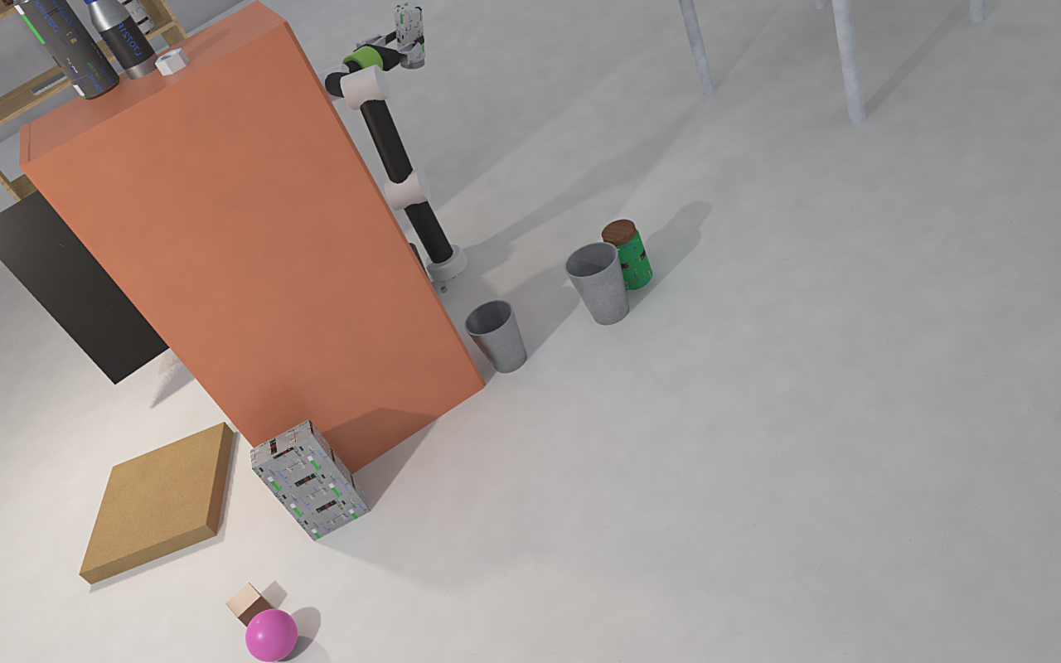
far object the ball at <271, 635> vs the box at <159, 503>: box
the cup at <600, 286> depth estimate (m): 1.38
the surface at <297, 487> depth (from camera) (m): 1.25
the surface at <299, 161> camera distance (m): 1.14
camera depth of the surface at <51, 396> (m): 1.94
the surface at <433, 342>/the surface at <199, 238> farther from lens: surface at <433, 342>
sensor-to-surface at <344, 163> distance (m): 1.17
distance from the box at <159, 503> to the cup at <600, 286> (m): 0.82
